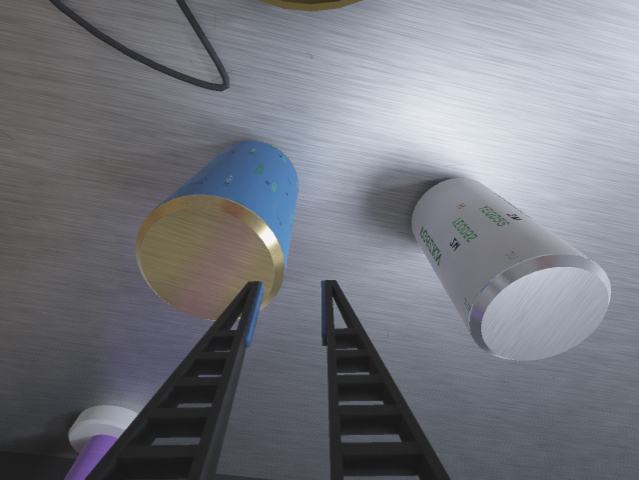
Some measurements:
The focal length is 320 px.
In the end effector frame, the vertical misalignment between the approach axis and the can seen at (222, 231) is 0.002 m up.
The hand-frame displacement from the fingertips to the spot at pixel (157, 28) is 0.093 m left, 0.083 m up and 0.157 m forward.
To center the spot at pixel (13, 95) on the tool axis, the gripper moves 0.201 m left and 0.045 m up.
With the gripper as reference, the can seen at (222, 231) sits to the left.
The off-center distance of the can seen at (508, 272) from the gripper centerline is 0.094 m right.
